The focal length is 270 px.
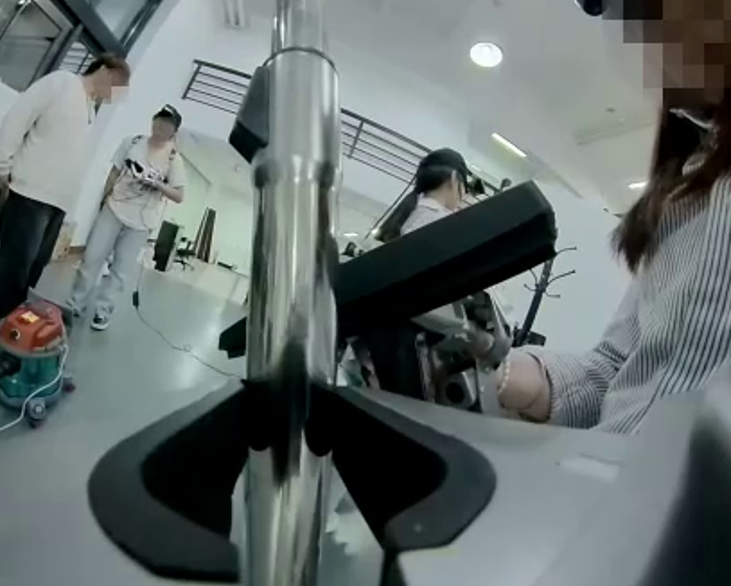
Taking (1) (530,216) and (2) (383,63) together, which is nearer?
(1) (530,216)

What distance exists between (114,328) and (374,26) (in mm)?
5427

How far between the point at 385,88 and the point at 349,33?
1.18m

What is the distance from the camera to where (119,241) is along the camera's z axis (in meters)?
1.35

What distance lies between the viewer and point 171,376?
145.7 centimetres

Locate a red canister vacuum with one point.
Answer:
[31,349]

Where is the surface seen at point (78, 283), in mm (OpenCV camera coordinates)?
(-1970, 11, 1225)

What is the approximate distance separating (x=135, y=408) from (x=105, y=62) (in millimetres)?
1947

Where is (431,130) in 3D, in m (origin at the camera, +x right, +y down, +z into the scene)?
(1.361, -2.900, 4.568)

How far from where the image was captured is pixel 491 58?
132.50 inches

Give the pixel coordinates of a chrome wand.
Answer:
(291, 213)

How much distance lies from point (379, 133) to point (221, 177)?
346.6 cm

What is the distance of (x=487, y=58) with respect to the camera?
3.38 m

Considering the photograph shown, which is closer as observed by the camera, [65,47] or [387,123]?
[65,47]

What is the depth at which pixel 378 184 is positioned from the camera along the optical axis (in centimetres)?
436.0

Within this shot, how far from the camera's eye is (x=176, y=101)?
9.907 ft

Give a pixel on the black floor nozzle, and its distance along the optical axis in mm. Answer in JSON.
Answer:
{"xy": [453, 248], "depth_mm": 117}

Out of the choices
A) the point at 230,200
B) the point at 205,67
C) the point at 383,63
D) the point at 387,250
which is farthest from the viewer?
the point at 230,200

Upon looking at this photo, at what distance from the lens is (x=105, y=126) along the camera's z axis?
5.967 feet

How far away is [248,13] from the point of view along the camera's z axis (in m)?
2.97
